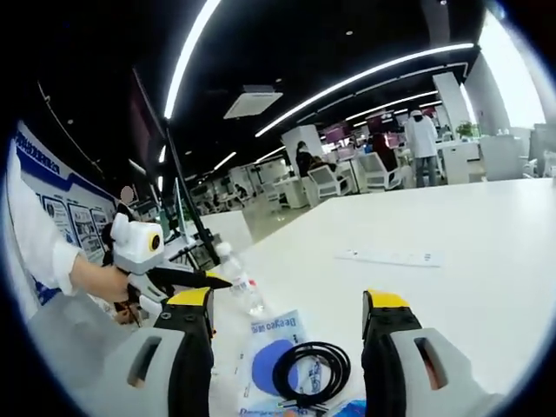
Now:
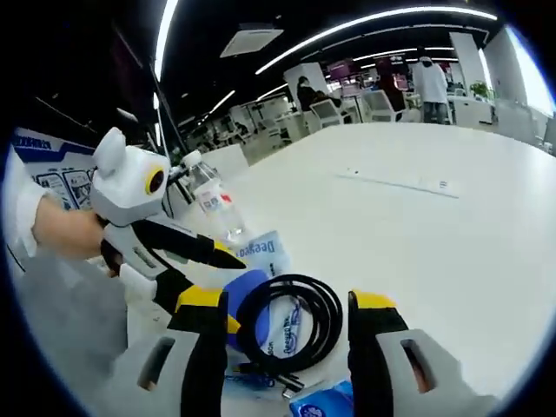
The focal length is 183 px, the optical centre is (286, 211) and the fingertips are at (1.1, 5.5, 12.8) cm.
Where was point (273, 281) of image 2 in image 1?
[297, 347]
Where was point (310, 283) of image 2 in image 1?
[326, 346]
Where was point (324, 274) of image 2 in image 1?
[335, 339]
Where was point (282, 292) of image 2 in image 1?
[305, 354]
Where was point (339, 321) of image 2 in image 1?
[348, 371]
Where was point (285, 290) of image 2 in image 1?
[307, 352]
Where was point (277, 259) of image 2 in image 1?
[299, 331]
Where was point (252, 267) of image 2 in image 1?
[279, 337]
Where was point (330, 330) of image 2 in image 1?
[342, 376]
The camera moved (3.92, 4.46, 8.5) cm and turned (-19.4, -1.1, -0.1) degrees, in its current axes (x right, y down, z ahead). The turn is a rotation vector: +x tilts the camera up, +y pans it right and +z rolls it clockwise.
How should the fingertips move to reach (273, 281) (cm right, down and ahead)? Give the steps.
In image 1: (297, 347)
Lens distortion: too large to triangulate
Depth: about 19.9 cm
Right of the camera: about -1.5 cm
Down from the camera: about 8.2 cm
Offset = (right, down, depth) - fingertips = (-1.5, 8.2, 19.9) - (1.1, 5.5, 12.8) = (-2.6, 2.7, 7.1) cm
Would the fingertips close on that exact spot? no
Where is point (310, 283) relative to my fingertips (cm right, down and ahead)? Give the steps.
In image 1: (326, 346)
Lens distortion: too large to triangulate
Depth: about 18.2 cm
Right of the camera: about 2.6 cm
Down from the camera: about 7.7 cm
Offset = (right, down, depth) - fingertips = (2.6, 7.7, 18.2) - (1.1, 5.5, 12.8) = (1.5, 2.2, 5.4) cm
Would the fingertips close on that exact spot? no
